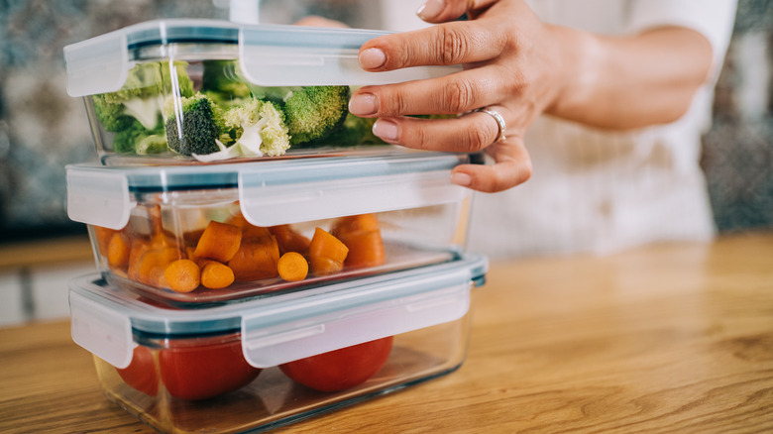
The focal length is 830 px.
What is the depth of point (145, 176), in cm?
37.9
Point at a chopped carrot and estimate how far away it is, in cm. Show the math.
Location: (256, 259)
Opposite edges: (234, 273), (277, 245)
Apparent span = √((277 − 234)² + (273 − 245)²) = 51 px
Physical span ≈ 2.6 cm
Depth = focal length × physical span ÷ apparent span = 830 × 2.6 ÷ 51 = 42.3 cm
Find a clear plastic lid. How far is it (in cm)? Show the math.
Location: (280, 314)
Opposite edges: (72, 332), (468, 299)
Apparent span = √((468 − 72)² + (332 − 299)²) = 397 px
Physical span ≈ 20.0 cm
Depth = focal length × physical span ÷ apparent span = 830 × 20.0 ÷ 397 = 41.8 cm
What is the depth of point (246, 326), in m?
0.391
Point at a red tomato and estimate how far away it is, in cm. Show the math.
Location: (340, 366)
Opposite edges: (290, 378), (390, 351)
Apparent span = √((390 − 290)² + (378 − 351)²) = 104 px
Physical span ≈ 5.4 cm
Depth = focal length × physical span ÷ apparent span = 830 × 5.4 ÷ 104 = 43.1 cm
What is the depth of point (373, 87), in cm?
43.6
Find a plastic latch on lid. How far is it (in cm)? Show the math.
Location: (351, 326)
Opposite edges: (244, 350), (468, 298)
Apparent span = √((468 − 244)² + (350 − 298)²) = 230 px
Physical span ≈ 11.8 cm
Depth = focal length × physical span ÷ apparent span = 830 × 11.8 ÷ 230 = 42.6 cm
